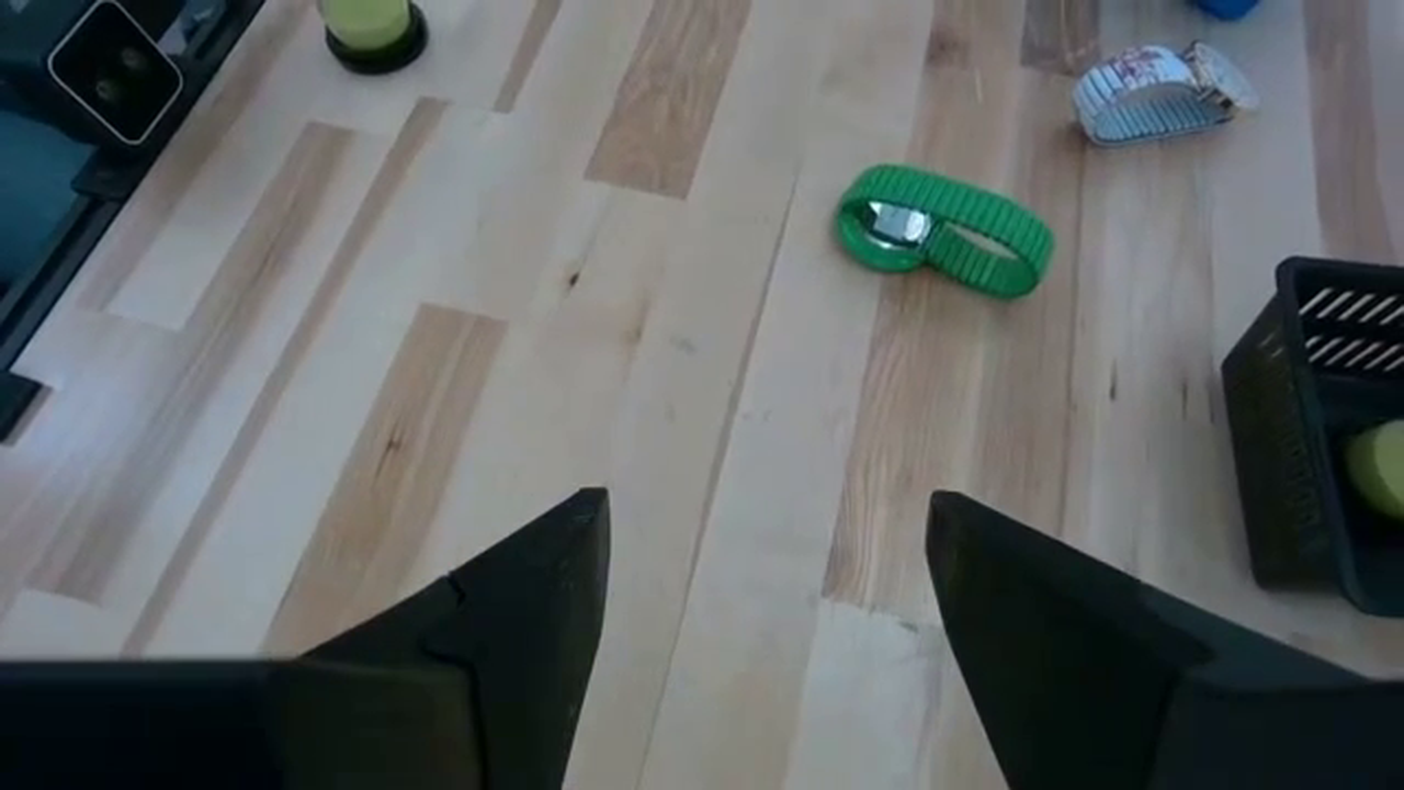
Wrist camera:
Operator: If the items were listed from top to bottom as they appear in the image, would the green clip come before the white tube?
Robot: no
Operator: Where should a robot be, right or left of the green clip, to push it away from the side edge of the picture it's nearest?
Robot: right
